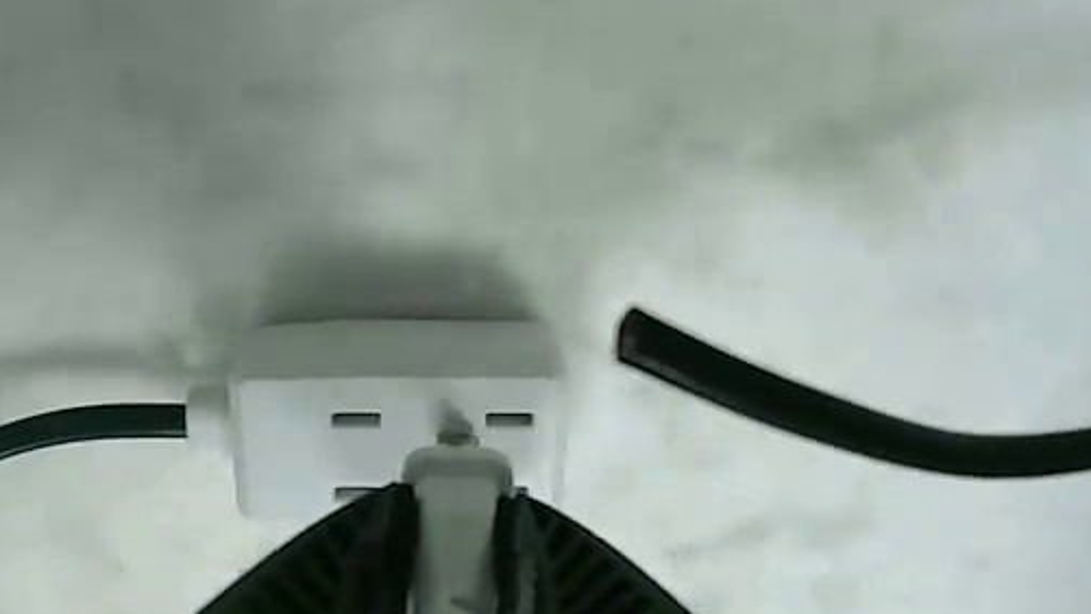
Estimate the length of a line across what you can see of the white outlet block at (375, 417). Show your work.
True size ≈ 5.6 cm
Endpoints: (190, 430), (563, 404)
Apparent size = √((563 - 190)² + (430 - 404)²) = 374 px
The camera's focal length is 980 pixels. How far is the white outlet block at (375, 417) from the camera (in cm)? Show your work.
Depth = focal length × true size / apparent size = 980 × 5.6 / 374 = 14.7 cm
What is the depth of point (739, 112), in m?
0.141
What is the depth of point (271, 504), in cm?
14.2
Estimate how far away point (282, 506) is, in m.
0.142
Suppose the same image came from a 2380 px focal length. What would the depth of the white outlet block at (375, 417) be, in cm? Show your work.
Depth = focal length × true size / apparent size = 2380 × 5.6 / 374 = 35.6 cm
